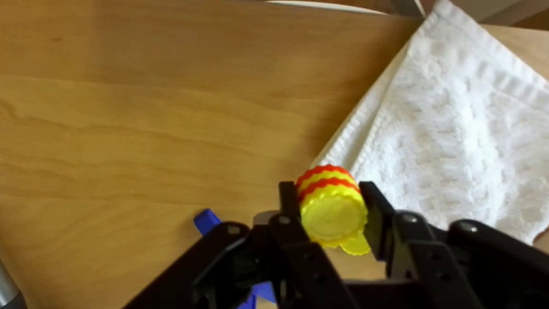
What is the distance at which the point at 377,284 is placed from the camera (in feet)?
0.315

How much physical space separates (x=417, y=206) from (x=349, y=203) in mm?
132

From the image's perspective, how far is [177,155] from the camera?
0.824 feet

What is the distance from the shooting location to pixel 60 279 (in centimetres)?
27.2

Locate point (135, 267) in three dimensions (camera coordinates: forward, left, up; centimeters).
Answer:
(27.4, 11.2, -9.1)

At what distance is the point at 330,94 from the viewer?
0.812ft

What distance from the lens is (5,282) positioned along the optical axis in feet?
0.793

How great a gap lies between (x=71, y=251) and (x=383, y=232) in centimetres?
24.5

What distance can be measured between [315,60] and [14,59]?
7.88 inches

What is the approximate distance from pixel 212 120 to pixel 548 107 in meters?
0.240

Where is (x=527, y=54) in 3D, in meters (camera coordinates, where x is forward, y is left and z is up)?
(0.250, -0.179, 0.071)

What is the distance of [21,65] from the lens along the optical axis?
22.6 centimetres

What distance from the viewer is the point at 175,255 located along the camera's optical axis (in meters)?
0.273

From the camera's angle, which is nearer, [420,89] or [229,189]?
[420,89]

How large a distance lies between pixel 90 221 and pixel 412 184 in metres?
0.243

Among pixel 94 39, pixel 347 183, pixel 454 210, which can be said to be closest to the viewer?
pixel 347 183

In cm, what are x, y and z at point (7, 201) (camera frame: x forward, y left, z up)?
(25.1, 19.8, -3.5)

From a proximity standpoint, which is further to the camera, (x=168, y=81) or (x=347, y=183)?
(x=168, y=81)

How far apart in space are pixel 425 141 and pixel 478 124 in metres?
0.039

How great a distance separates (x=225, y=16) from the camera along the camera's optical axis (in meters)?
0.228

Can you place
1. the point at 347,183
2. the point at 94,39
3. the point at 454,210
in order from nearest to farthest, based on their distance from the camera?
the point at 347,183, the point at 94,39, the point at 454,210

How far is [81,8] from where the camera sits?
0.220m
